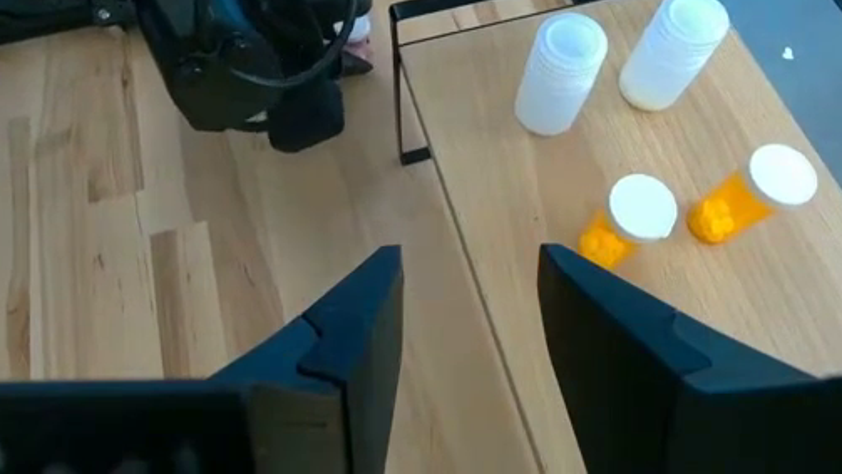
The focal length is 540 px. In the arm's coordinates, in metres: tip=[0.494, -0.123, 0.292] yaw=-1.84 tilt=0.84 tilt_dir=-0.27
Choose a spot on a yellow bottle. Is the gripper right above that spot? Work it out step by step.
Yellow bottle: at (772, 186)
Going straight down, the gripper lands at: (441, 398)
Gap right in the picture ~ 0.125 m
Gap up in the picture ~ 0.061 m
Picture right, in the arm's axes = (cos(yaw), sin(yaw)) = (cos(-1.84), sin(-1.84)) = (-0.266, -0.964)
Picture up, in the arm's axes = (-sin(yaw), cos(yaw)) = (0.964, -0.266)
Move = gap right * picture right + gap up * picture up = 0.125 * (-0.266, -0.964) + 0.061 * (0.964, -0.266) = (0.026, -0.137) m
Goal = tip + move = (0.494, -0.123) + (0.026, -0.137) = (0.520, -0.260) m
Length of the move = sqrt(0.026**2 + (-0.137)**2) = 0.139 m
Lined up (within 0.02 m)? 0.139 >= 0.02, so no
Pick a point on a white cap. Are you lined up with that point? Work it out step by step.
White cap: at (641, 200)
Going straight down, the gripper lands at: (441, 398)
Gap right in the picture ~ 0.072 m
Gap up in the picture ~ 0.054 m
Picture right, in the arm's axes = (cos(yaw), sin(yaw)) = (cos(-1.84), sin(-1.84)) = (-0.266, -0.964)
Picture up, in the arm's axes = (-sin(yaw), cos(yaw)) = (0.964, -0.266)
Move = gap right * picture right + gap up * picture up = 0.072 * (-0.266, -0.964) + 0.054 * (0.964, -0.266) = (0.033, -0.084) m
Goal = tip + move = (0.494, -0.123) + (0.033, -0.084) = (0.527, -0.207) m
Length of the move = sqrt(0.033**2 + (-0.084)**2) = 0.090 m
Lined up (within 0.02 m)? 0.090 >= 0.02, so no
